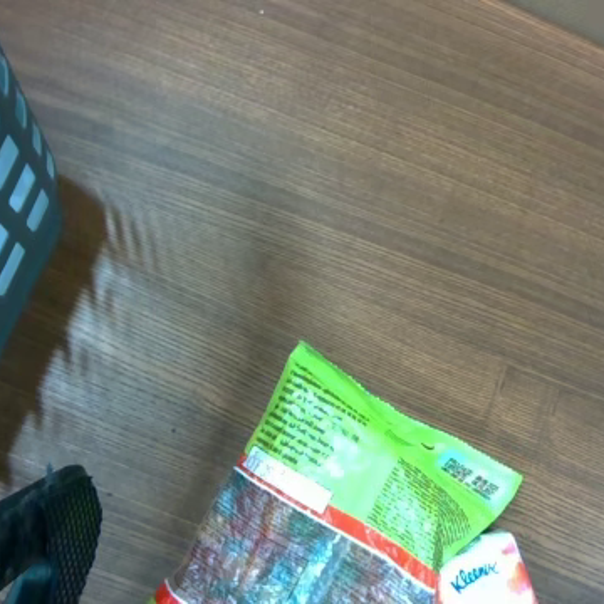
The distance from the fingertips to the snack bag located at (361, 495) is 18.6 centimeters.
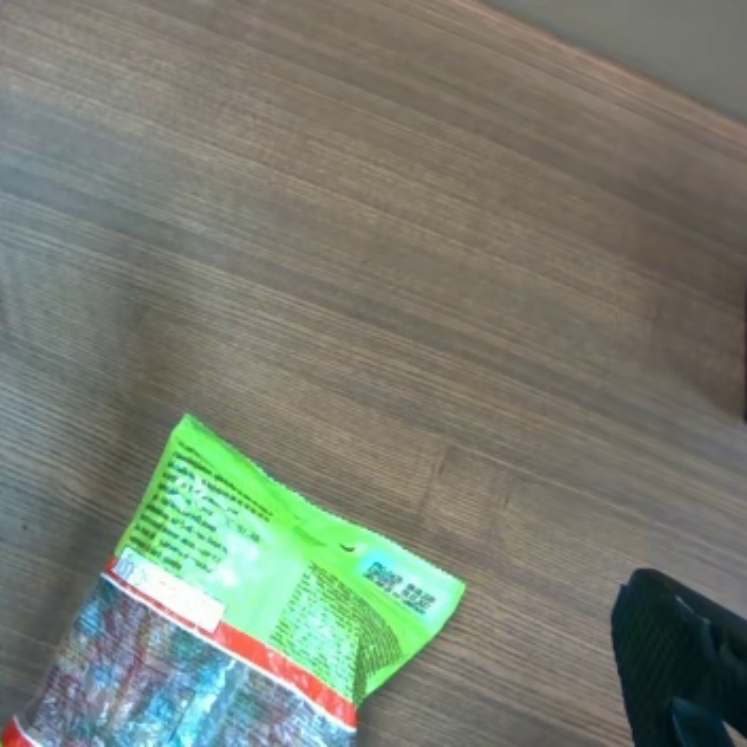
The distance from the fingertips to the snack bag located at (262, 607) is 18.5 centimeters.
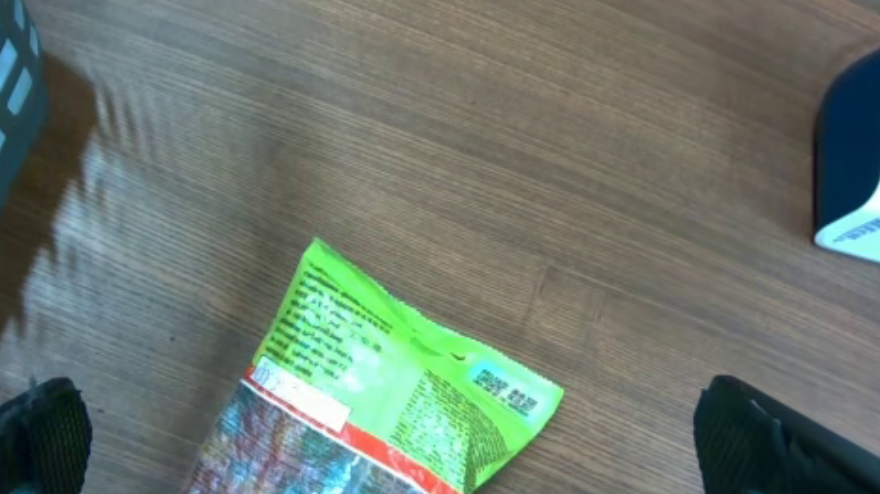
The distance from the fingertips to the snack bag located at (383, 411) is 18.5 centimeters.
